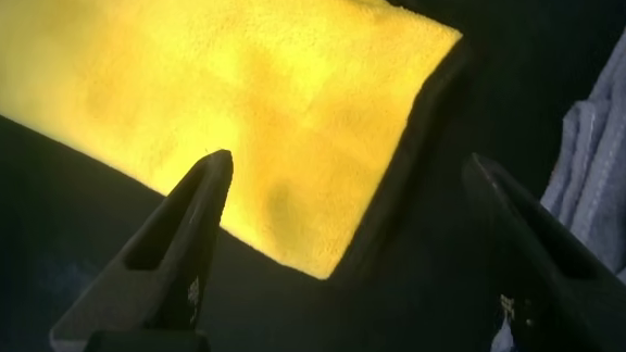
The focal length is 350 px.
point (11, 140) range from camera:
22 centimeters
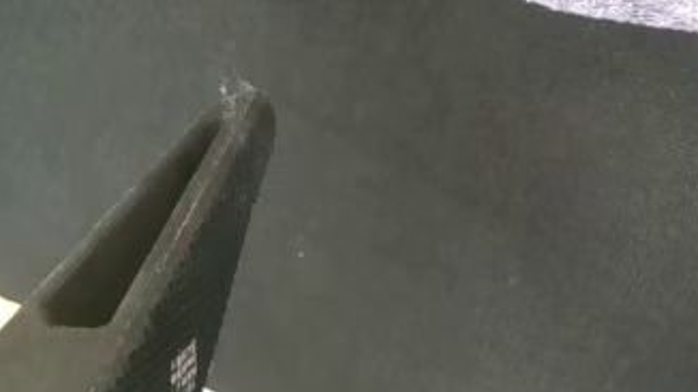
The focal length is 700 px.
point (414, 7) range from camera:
25 centimeters
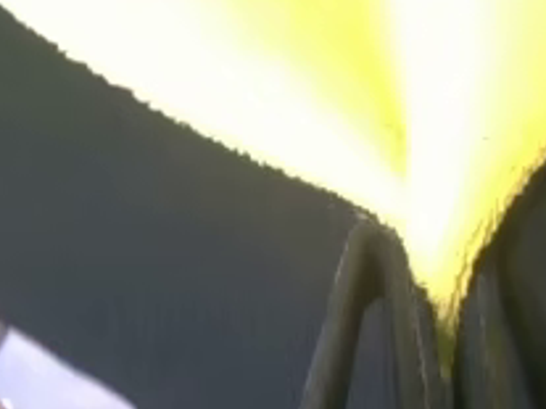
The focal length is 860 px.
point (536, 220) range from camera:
20 centimeters
